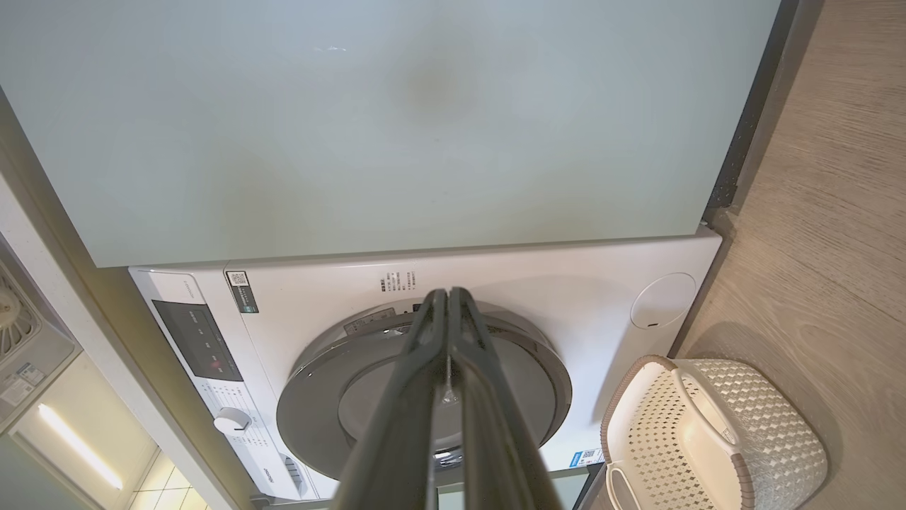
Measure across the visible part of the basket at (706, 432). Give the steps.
Real span ≈ 30.2 cm
Endpoints: (601, 432), (815, 432)
Span in pixels = 815 - 601 = 214 px
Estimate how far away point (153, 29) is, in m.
0.286
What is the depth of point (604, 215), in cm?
43.7
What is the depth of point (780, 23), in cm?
35.7
